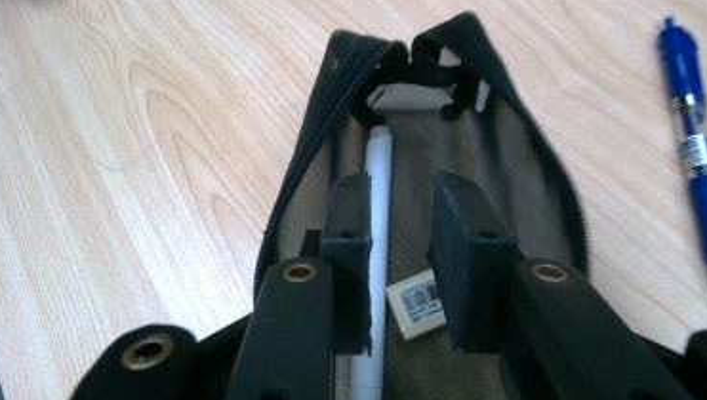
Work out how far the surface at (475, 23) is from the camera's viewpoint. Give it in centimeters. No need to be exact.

Roughly 16 centimeters.

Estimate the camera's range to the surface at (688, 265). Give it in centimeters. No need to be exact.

Roughly 17 centimeters.

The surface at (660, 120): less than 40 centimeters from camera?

Yep.

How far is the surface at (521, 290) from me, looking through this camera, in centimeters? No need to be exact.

Roughly 7 centimeters.

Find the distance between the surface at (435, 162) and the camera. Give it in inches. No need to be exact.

Roughly 8 inches.

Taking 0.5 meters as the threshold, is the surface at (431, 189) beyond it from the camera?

Nope.

